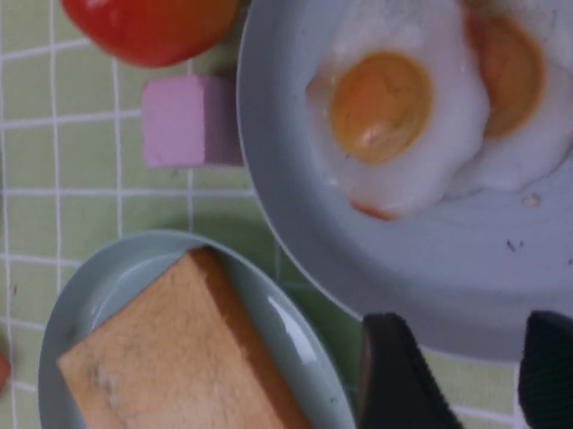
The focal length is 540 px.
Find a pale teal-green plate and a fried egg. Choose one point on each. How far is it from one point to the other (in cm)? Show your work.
Pale teal-green plate: at (118, 272), depth ≈ 28.0 cm
Fried egg: at (397, 100), depth ≈ 19.4 cm
Offset across the image ≈ 13.9 cm
Depth offset = 28.0 - 19.4 = 8.6 cm
Straight-line distance = √(offset across the image² + depth offset²) = √(13.9² + 8.6²) = 16.3 cm
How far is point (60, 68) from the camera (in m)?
0.309
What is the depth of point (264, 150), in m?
0.228
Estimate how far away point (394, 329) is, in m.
0.102
